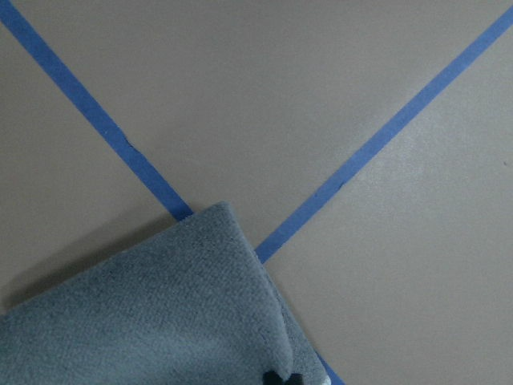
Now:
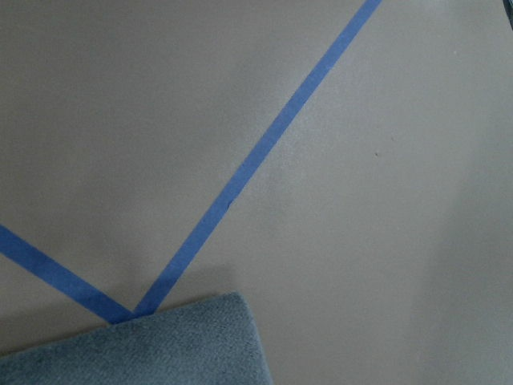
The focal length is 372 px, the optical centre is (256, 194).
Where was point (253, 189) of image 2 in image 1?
[367, 175]
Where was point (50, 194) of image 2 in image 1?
[191, 146]
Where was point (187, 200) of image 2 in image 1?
[304, 173]
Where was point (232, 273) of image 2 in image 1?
[334, 252]
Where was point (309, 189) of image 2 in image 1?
[425, 186]
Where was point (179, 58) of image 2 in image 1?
[317, 42]
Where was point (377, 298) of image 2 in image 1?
[482, 316]
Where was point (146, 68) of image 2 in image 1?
[287, 48]
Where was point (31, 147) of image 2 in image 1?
[183, 105]
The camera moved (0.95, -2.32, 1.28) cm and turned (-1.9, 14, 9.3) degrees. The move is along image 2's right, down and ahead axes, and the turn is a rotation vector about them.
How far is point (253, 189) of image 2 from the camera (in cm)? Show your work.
Match in image 1: (367, 175)
Lens distortion: small
With the camera's turn undone = (367, 175) rotated by (1.9, -14, -9.3) degrees = (268, 154)
Disparity in y = 154 - 189 = -35 px
Pixels from centre = 154 - 194 = -40 px
Depth = (focal length * move down - pixels from centre * move ahead) / disparity = (372 * (-2.32) - (-40) * 1.28) / (-35) = (-863.04 - (-51.2)) / (-35) = -811.84 / (-35) = 23.2 cm
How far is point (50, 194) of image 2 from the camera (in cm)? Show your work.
Match in image 1: (191, 146)
Lens distortion: small
With the camera's turn undone = (191, 146) rotated by (1.9, -14, -9.3) degrees = (82, 149)
Disparity in y = 149 - 194 = -45 px
Pixels from centre = 149 - 194 = -45 px
Depth = (focal length * move down - pixels from centre * move ahead) / disparity = (372 * (-2.32) - (-45) * 1.28) / (-45) = (-863.04 - (-57.6)) / (-45) = -805.44 / (-45) = 17.9 cm
